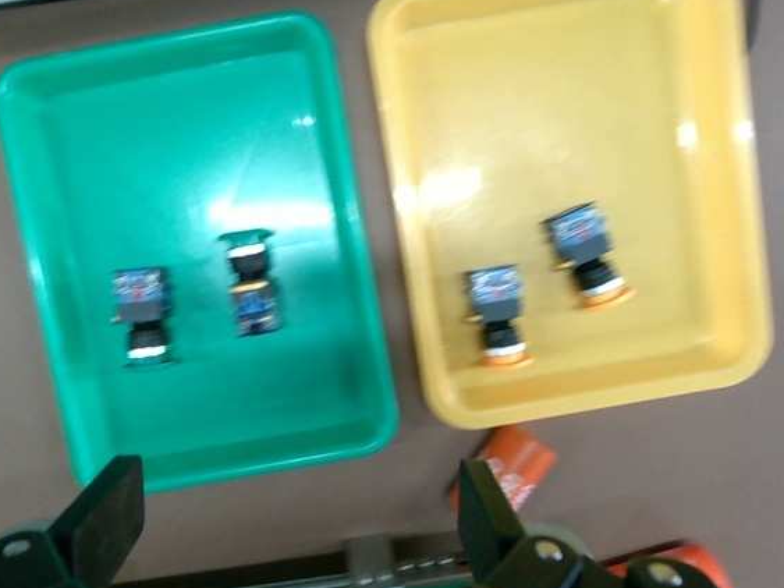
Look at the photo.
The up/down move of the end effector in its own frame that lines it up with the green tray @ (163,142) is 13.4 cm up.
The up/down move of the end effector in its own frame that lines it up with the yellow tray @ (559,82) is 18.0 cm up.
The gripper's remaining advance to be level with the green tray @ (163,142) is 27.5 cm.
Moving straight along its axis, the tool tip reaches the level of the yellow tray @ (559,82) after 27.4 cm.
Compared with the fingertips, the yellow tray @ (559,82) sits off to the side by 18.2 cm to the right.
